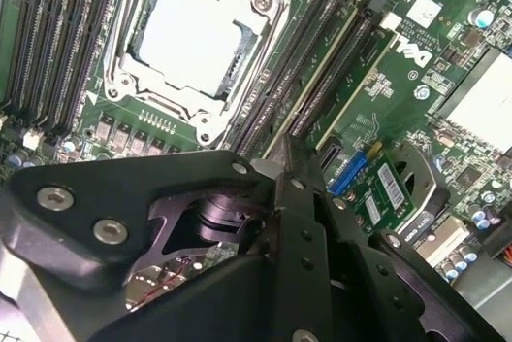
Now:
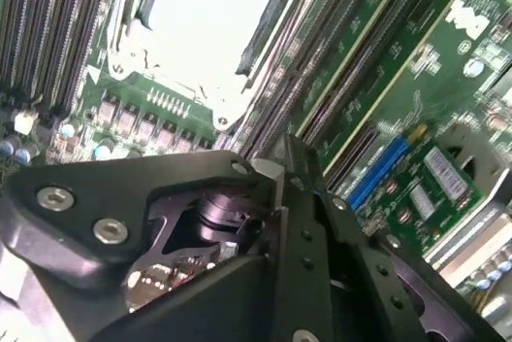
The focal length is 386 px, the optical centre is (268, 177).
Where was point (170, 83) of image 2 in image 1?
[158, 105]
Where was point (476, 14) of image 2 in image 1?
[420, 49]
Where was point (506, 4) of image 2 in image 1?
[446, 40]
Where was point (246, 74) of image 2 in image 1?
[224, 98]
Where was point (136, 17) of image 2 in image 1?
[128, 50]
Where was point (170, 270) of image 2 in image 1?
[161, 268]
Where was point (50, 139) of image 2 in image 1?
[54, 153]
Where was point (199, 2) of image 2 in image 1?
[181, 39]
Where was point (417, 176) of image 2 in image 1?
[370, 187]
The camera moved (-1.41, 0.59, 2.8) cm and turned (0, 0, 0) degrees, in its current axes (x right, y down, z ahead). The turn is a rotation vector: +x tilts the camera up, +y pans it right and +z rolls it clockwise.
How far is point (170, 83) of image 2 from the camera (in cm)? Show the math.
Same point in image 1: (158, 105)
Lens distortion: small
With the camera's turn undone = (158, 105) rotated by (0, 0, 0) degrees = (158, 105)
Shift in y = 105 − 83 = 22 px
Pixels from centre = 105 − 177 = -72 px
Depth = (focal length × move down − pixels from centre × move ahead) ÷ shift = (386 × 0.59 − (-72) × 2.8) ÷ 22 = (227.74 − (-201.6)) ÷ 22 = 429.34 ÷ 22 = 19.5 cm
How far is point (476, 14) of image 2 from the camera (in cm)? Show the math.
Same point in image 1: (420, 49)
Lens distortion: small
With the camera's turn undone = (420, 49) rotated by (0, 0, 0) degrees = (420, 49)
Shift in x = 420 − 476 = -56 px
Pixels from centre = 420 − 268 = 152 px
Depth = (focal length × move right − pixels from centre × move ahead) ÷ shift = (386 × (-1.41) − 152 × 2.8) ÷ (-56) = (-544.26 − 425.6) ÷ (-56) = -969.86 ÷ (-56) = 17.3 cm
